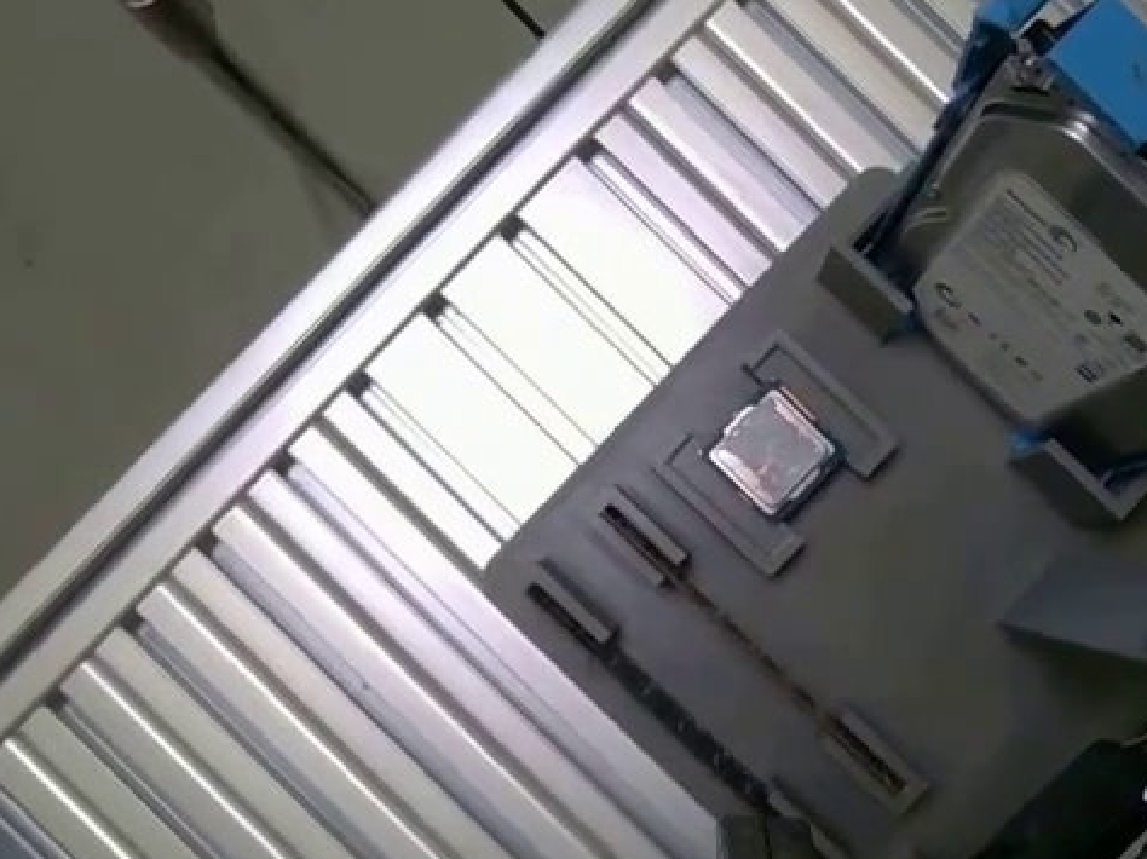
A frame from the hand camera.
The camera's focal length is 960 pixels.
> hey, in this photo is the hard drive @ [1138, 301] on the left or right side of the square processor chip @ [773, 451]?
[A] right
[B] left
[A]
> Is the square processor chip @ [773, 451] too wide to fit between gripper fingers that open to 60 mm?
[A] No
[B] Yes
[A]
> The hard drive @ [1138, 301] is fixed. To meet it, should the square processor chip @ [773, 451] go farther from the camera or closer to the camera? Pick one of those two.
[A] closer
[B] farther
[A]
> Relative to where the hard drive @ [1138, 301] is in the frame, is the square processor chip @ [773, 451] up or down?
[A] down
[B] up
[A]
